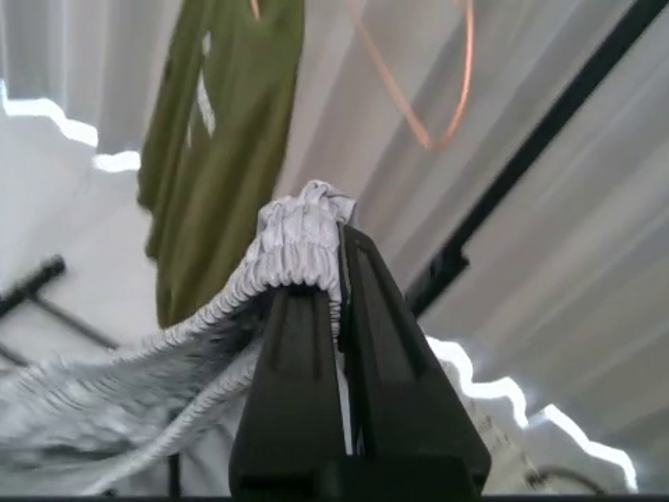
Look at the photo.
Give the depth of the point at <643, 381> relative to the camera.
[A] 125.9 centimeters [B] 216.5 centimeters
[A]
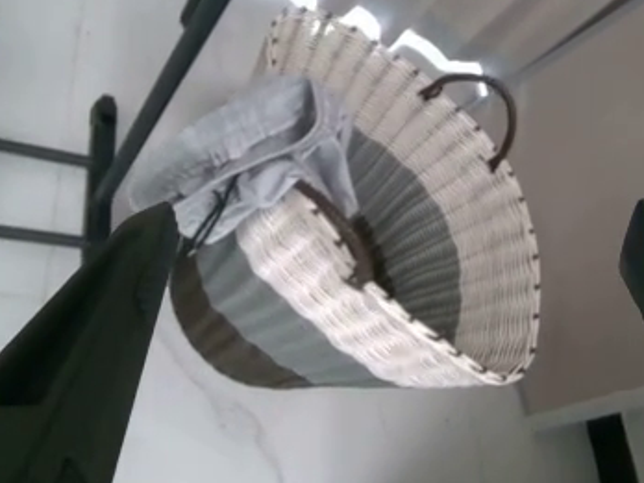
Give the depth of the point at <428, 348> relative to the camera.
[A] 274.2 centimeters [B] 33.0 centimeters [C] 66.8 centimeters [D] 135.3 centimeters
[C]
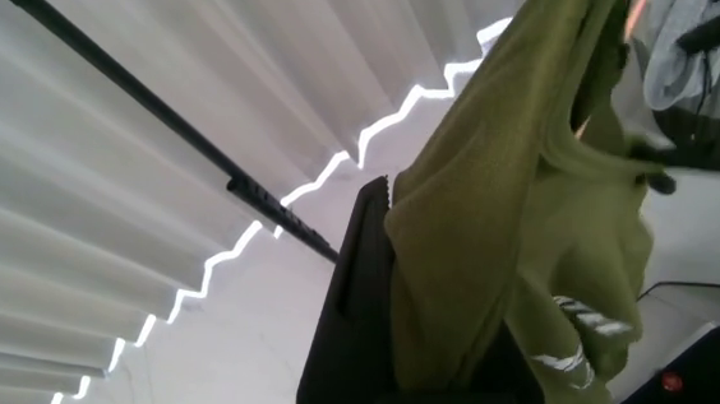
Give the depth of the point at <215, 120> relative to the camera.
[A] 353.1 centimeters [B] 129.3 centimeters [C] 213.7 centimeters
[B]
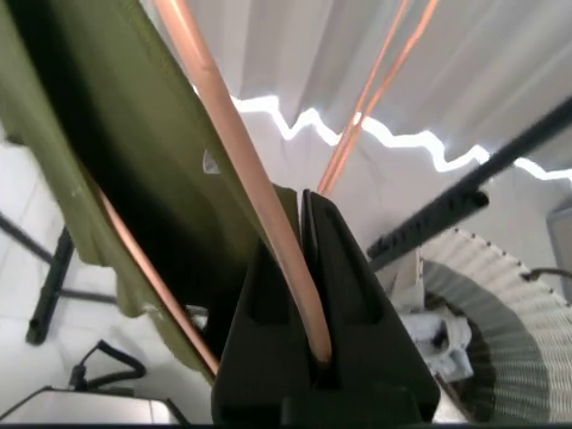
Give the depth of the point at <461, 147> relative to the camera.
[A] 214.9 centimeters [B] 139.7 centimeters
[B]
